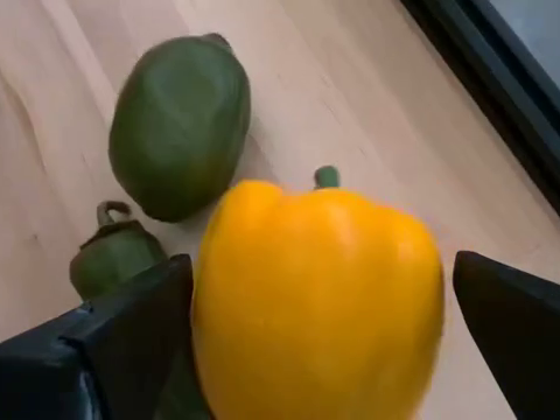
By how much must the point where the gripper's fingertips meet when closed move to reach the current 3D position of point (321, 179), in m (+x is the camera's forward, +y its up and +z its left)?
(0.064, 0.033, -0.008)

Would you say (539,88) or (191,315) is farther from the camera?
(539,88)

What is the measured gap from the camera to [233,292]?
99mm

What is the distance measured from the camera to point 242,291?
98mm

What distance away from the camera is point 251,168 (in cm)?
18.0

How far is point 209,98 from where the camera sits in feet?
0.46

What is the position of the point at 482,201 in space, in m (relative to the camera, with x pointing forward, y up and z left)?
(0.173, 0.004, -0.093)

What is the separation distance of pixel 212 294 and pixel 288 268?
0.02m

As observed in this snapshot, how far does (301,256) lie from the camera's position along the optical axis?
97 millimetres

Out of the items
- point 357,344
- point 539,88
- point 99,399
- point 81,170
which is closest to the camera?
point 99,399

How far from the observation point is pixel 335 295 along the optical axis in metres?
0.10

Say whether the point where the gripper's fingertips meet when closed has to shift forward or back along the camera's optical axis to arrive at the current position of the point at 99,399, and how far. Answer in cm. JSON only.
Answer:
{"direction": "back", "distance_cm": 4.3}

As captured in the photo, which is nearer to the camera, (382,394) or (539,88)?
(382,394)

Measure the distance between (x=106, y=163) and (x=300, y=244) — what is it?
127 millimetres

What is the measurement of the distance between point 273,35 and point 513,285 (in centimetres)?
16.2

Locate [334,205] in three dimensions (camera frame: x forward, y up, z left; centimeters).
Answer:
(10.1, 0.1, -1.5)

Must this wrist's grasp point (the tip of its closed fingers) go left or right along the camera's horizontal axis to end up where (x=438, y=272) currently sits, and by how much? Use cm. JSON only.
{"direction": "right", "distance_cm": 3.3}

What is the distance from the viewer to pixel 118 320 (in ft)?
0.23

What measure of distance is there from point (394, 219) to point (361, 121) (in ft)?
0.29

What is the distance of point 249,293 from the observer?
9.8 cm

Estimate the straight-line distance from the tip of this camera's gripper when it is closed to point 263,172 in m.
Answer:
0.08

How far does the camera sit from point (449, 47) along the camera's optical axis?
7.14 inches

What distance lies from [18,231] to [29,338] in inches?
5.68

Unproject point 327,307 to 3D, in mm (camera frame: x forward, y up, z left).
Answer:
(94, -24, -12)

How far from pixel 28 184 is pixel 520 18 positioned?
259 millimetres

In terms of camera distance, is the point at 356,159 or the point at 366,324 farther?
the point at 356,159

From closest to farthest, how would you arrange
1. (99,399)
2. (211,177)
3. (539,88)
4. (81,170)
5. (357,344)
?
(99,399)
(357,344)
(211,177)
(539,88)
(81,170)
